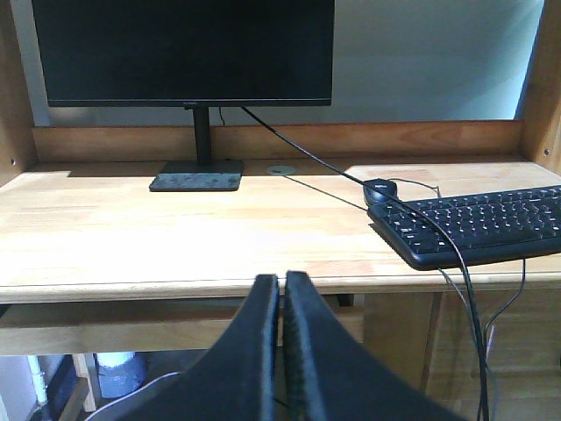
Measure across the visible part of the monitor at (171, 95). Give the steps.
True size ≈ 53.4 cm
Edge pixels: (46, 95), (330, 95)
Apparent size = 330 - 46 = 284 px
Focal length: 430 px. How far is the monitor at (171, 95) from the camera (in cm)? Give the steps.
Depth = focal length · true size / apparent size = 430 · 53.4 / 284 = 80.9 cm
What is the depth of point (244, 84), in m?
0.827
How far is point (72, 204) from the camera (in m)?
0.768
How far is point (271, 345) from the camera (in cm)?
8.3
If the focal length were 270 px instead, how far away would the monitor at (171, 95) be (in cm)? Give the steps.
Depth = focal length · true size / apparent size = 270 · 53.4 / 284 = 50.8 cm
